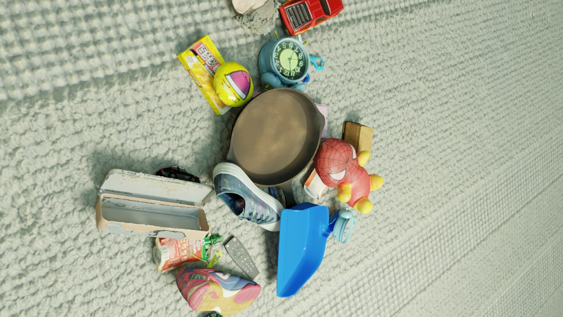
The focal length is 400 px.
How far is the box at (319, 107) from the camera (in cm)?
96.5
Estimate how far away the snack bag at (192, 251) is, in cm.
86.1
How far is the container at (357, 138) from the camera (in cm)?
109.2
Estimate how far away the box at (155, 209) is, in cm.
78.2
